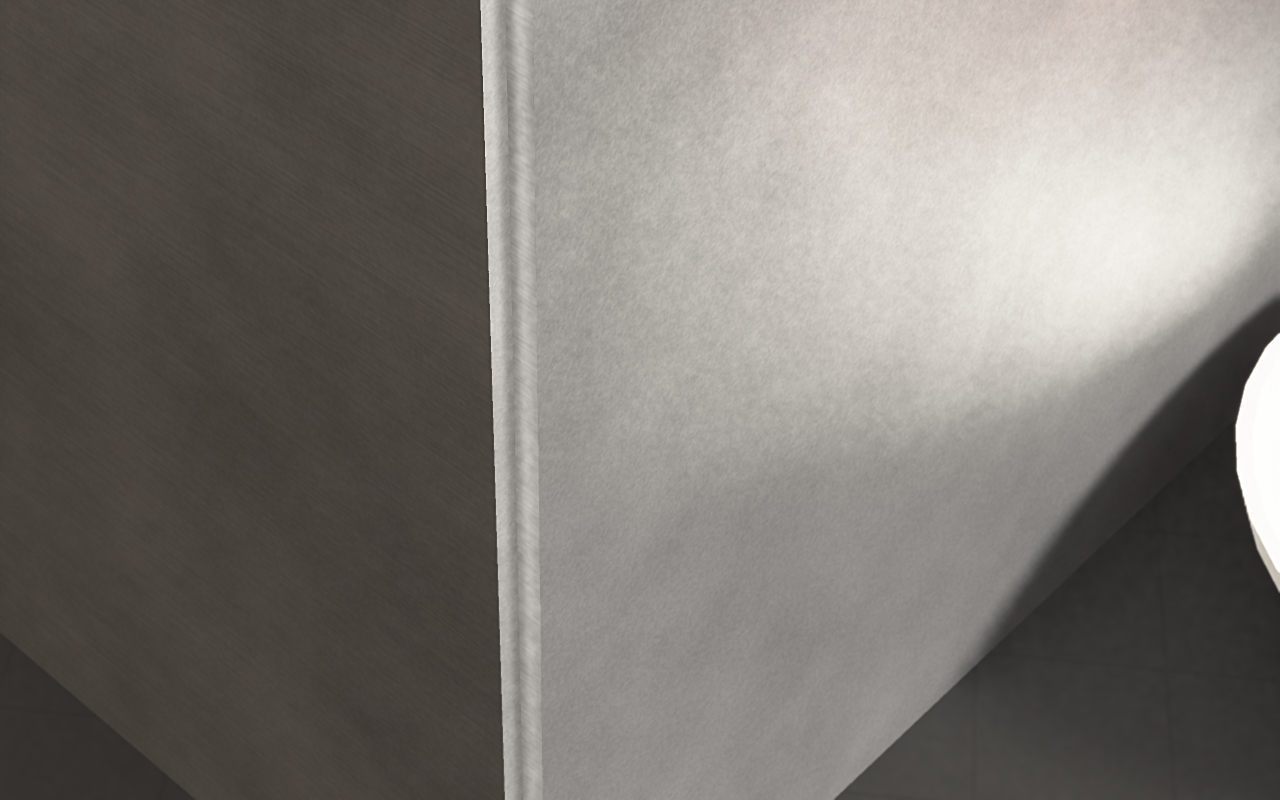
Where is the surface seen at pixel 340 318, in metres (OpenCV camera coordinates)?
(-0.037, -0.010, 0.289)

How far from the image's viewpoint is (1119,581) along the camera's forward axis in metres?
0.456

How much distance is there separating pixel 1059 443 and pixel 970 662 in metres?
0.048

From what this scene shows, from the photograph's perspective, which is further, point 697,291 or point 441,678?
point 441,678

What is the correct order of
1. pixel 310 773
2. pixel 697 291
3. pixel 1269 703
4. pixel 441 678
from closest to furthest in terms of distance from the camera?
pixel 697 291
pixel 441 678
pixel 310 773
pixel 1269 703

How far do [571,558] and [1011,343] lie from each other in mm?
107

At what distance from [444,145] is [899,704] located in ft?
0.643

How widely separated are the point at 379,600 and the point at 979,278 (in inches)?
4.06

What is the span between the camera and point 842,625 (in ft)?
1.246

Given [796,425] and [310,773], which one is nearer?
[796,425]

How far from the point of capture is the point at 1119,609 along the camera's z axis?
0.451 meters

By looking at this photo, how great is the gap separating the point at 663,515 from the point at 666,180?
0.189 feet

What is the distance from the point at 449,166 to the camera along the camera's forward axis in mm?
255

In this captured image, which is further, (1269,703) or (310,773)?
(1269,703)

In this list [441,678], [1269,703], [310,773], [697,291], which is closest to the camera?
[697,291]

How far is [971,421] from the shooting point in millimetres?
379

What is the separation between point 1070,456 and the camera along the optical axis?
423 mm

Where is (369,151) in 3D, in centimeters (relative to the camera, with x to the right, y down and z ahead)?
(-3.0, -2.8, 26.5)

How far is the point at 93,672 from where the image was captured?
416 millimetres

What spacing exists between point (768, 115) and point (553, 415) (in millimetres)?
44

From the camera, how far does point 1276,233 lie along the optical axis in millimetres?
451

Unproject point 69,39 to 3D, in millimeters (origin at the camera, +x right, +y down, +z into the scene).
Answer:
(-73, -46, 300)

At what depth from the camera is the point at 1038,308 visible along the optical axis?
0.377 meters
